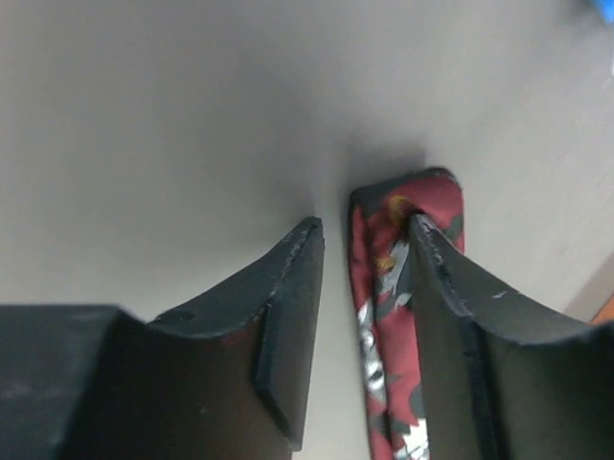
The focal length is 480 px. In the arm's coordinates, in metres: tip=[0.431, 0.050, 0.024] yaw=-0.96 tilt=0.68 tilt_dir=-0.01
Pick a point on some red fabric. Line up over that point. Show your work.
Red fabric: at (384, 207)
Where the gripper would land: (362, 227)
Gap right in the image: about 0.006 m
Gap up in the image: about 0.007 m
Image right, in the arm's axes = (cos(yaw), sin(yaw)) = (cos(-0.96), sin(-0.96)) = (0.574, -0.819)
Image up, in the arm's axes = (-sin(yaw), cos(yaw)) = (0.819, 0.574)
Move = gap right * image right + gap up * image up = 0.006 * (0.574, -0.819) + 0.007 * (0.819, 0.574) = (0.009, -0.001) m
Goal = tip + move = (0.431, 0.050) + (0.009, -0.001) = (0.440, 0.049) m
Distance to move = sqrt(0.009^2 + (-0.001)^2) = 0.009 m
Lined up already (within 0.02 m)? 0.009 < 0.02, so yes
